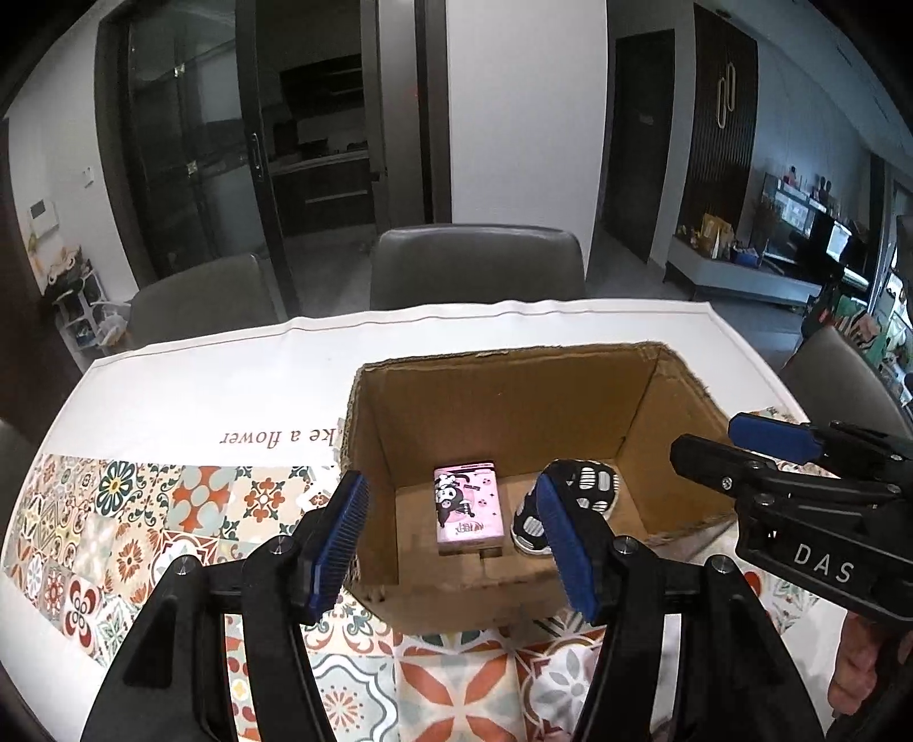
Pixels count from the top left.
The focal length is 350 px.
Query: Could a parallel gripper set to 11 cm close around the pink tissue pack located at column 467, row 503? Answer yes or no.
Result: Yes.
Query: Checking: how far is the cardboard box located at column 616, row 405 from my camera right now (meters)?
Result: Approx. 0.272 m.
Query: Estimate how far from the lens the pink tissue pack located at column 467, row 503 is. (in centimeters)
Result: Approx. 26.4 cm.
